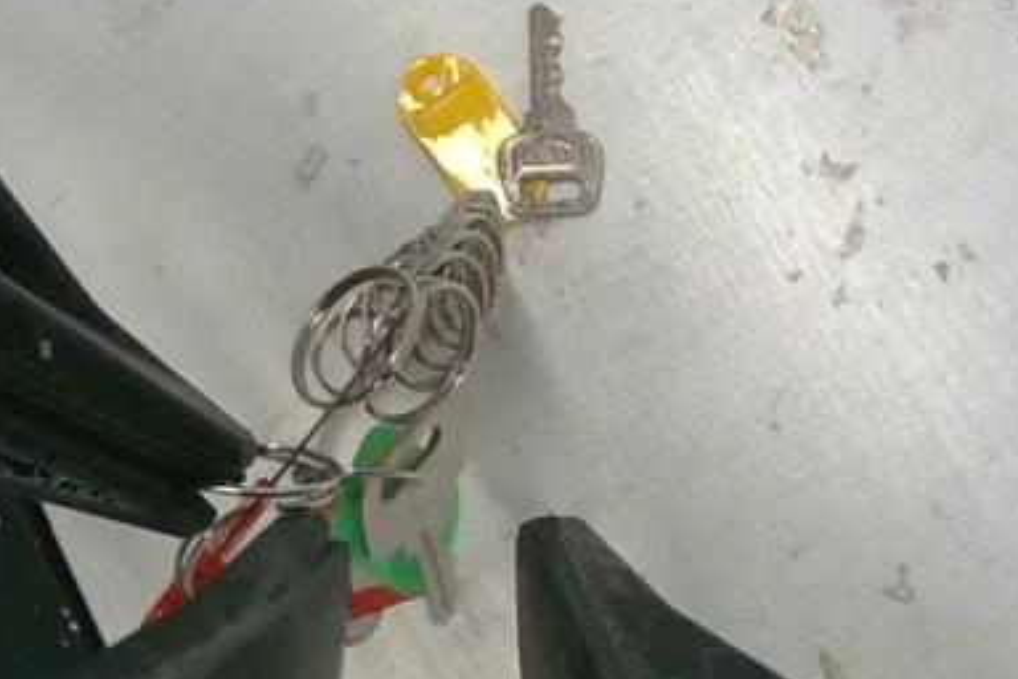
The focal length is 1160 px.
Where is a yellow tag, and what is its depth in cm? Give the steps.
Pixel: (462, 115)
Edge pixels: (423, 149), (498, 95)
Apparent size = √((498 - 423)² + (149 - 95)²) = 92 px
True size ≈ 2.3 cm
Distance = focal length · true size / apparent size = 1160 · 2.3 / 92 = 29.0 cm
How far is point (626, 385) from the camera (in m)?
0.270
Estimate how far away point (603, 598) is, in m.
0.108
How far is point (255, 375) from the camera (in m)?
0.293
